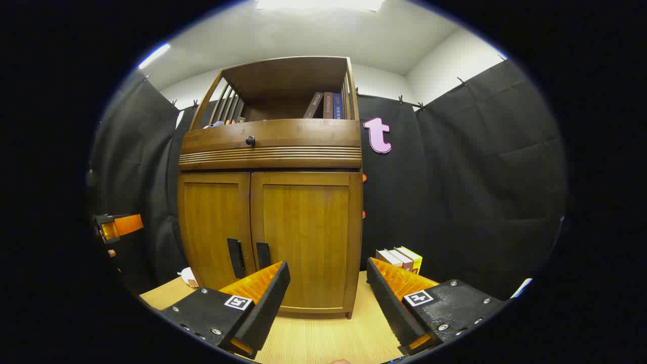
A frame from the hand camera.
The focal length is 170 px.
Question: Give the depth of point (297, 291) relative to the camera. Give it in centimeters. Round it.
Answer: 38 cm.

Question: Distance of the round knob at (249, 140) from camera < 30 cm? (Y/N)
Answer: N.

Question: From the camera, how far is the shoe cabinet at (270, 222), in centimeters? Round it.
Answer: 39 cm.

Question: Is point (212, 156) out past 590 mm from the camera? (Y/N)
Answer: N.

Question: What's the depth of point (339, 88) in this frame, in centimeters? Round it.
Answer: 72 cm.

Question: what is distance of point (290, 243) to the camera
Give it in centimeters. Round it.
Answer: 39 cm.

